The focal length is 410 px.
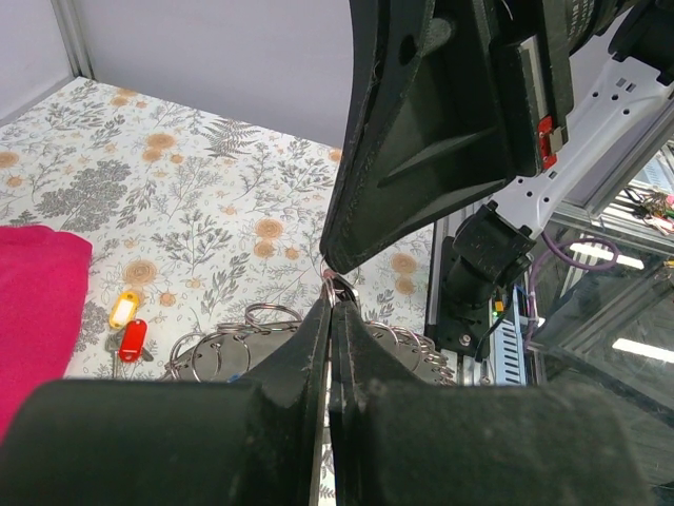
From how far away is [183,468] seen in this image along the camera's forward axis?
2.9 centimetres

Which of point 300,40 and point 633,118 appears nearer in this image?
point 633,118

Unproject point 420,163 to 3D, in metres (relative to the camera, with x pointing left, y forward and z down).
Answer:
(-0.030, 0.153, -0.035)

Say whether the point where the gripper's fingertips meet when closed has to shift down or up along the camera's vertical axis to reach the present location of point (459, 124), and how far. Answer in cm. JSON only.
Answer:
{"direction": "up", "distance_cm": 7.1}

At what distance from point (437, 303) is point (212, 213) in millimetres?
346

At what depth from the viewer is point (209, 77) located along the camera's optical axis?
76.6cm

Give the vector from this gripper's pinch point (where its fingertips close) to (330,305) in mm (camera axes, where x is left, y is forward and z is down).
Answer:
(-1, -12, -3)

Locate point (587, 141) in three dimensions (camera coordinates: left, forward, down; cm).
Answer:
(-26.0, 42.5, -12.2)

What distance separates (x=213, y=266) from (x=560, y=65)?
0.472 metres

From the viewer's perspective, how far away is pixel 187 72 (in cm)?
76.7

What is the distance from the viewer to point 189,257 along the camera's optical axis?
540mm

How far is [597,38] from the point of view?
23.87 inches

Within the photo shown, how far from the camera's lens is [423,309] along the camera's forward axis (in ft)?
1.818

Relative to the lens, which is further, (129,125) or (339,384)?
(129,125)

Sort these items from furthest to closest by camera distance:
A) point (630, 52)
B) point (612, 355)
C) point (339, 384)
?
point (612, 355) → point (630, 52) → point (339, 384)

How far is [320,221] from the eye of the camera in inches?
24.71

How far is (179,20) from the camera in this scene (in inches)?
27.65

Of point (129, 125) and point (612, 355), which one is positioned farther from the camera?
point (129, 125)

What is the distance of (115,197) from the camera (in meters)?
0.585

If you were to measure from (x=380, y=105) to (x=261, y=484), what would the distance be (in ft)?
0.426

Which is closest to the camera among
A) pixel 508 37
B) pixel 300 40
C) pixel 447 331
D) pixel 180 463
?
pixel 180 463

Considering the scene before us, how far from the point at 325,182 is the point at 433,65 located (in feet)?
1.814

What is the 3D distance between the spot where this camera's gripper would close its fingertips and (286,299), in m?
0.382

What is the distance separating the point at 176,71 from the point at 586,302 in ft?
2.686

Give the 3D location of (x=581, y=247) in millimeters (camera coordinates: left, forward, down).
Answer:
(-420, 703, -20)

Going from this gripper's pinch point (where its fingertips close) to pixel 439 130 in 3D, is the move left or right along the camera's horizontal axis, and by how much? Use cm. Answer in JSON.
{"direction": "right", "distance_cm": 4.2}

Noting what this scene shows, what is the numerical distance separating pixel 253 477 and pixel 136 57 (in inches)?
36.11
